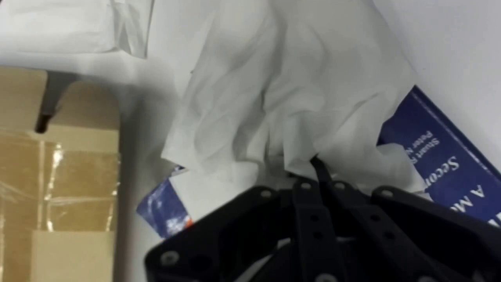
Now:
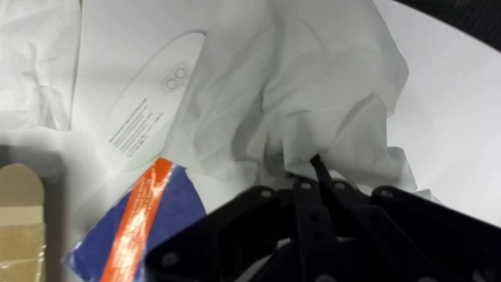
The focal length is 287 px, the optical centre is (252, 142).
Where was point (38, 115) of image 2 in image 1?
[112, 35]
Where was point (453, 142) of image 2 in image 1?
out of view
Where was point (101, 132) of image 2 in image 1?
[182, 61]
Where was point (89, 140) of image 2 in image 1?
[166, 70]
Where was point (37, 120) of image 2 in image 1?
[110, 41]
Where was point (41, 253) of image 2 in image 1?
[114, 192]
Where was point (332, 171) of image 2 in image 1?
moved
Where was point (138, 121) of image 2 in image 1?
hidden
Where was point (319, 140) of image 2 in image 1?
moved
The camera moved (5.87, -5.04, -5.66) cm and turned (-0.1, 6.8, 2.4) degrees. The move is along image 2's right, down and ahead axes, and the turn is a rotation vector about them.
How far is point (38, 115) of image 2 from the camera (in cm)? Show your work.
Match in image 1: (112, 35)
Lens distortion: small
With the camera's turn undone = (112, 35) rotated by (0.1, -6.8, -2.4) degrees = (62, 34)
Shift in y = 34 − 115 = -81 px
Pixels from centre = 34 − 142 = -108 px
Depth = (focal length × move down − pixels from centre × move ahead) ÷ shift = (287 × (-5.04) − (-108) × (-5.66)) ÷ (-81) = (-1446.48 − 611.28) ÷ (-81) = -2057.76 ÷ (-81) = 25.4 cm
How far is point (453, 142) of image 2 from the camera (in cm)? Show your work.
Match in image 1: out of view, so can't triangulate
Depth ≈ 30.0 cm
